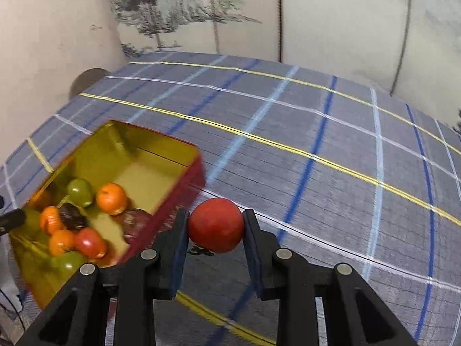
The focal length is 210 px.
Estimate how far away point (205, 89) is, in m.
0.402
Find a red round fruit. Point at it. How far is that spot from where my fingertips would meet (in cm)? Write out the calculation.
Where the fingertips would meet: pixel (216, 219), depth ≈ 12.9 cm
Red round fruit: pixel (215, 222), depth ≈ 10.0 cm
Forward = object depth - fingertip depth = 10.0 - 12.9 = -2.9 cm
Right of the fingertips ≈ -0.1 cm
Down from the fingertips ≈ -0.6 cm
Total distance = sqrt(forward^2 + right^2 + down^2) = sqrt((-2.9)^2 + (-0.1)^2 + (-0.6)^2) = 3.0 cm
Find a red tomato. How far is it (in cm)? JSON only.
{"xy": [90, 244], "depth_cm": 17.1}
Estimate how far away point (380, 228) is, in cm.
16.7
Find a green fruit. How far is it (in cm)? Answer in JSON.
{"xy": [79, 189], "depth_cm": 21.4}
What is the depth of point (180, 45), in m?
1.207
